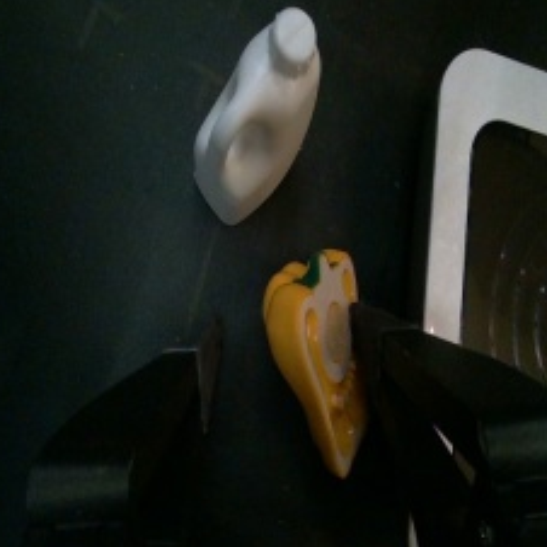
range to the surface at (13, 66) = 143 mm.
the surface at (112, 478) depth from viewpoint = 70 mm.
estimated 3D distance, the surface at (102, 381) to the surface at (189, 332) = 34 mm.
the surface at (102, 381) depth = 141 mm.
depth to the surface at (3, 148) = 141 mm.
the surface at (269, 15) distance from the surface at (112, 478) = 145 mm.
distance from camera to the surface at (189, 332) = 146 mm.
